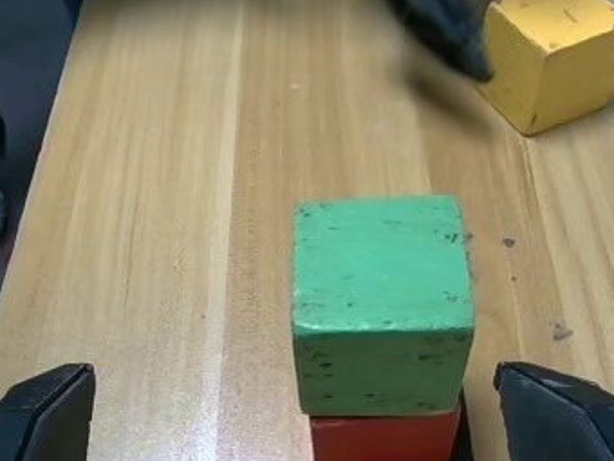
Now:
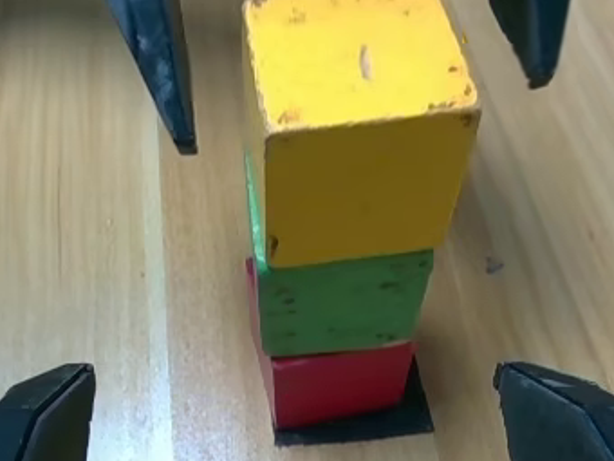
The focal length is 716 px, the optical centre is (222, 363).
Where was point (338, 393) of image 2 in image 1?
[379, 455]
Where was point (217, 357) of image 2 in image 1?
[267, 405]
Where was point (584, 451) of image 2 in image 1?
on the gripper
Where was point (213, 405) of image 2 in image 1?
[258, 454]
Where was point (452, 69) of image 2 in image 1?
moved
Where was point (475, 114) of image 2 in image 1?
moved
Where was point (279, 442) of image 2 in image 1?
out of view
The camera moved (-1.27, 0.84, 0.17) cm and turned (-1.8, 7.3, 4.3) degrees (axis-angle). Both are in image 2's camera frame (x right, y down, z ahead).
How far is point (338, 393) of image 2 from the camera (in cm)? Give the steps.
In image 1: (379, 455)
Lens distortion: small
With the camera's turn undone = (379, 455) rotated by (1.8, -7.3, -4.3) degrees = (291, 422)
Disparity in x = 291 - 338 = -47 px
Pixels from centre = 291 - 222 = 69 px
Depth = (focal length * move right - pixels from centre * move ahead) / disparity = (716 * (-1.27) - 69 * 0.17) / (-47) = (-909.32 - 11.73) / (-47) = -921.05 / (-47) = 19.6 cm
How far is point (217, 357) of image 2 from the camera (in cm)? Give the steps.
In image 1: (267, 405)
Lens distortion: small
With the camera's turn undone = (267, 405) rotated by (1.8, -7.3, -4.3) degrees = (178, 382)
Disparity in x = 178 - 217 = -39 px
Pixels from centre = 178 - 222 = -44 px
Depth = (focal length * move right - pixels from centre * move ahead) / disparity = (716 * (-1.27) - (-44) * 0.17) / (-39) = (-909.32 - (-7.48)) / (-39) = -901.84 / (-39) = 23.1 cm
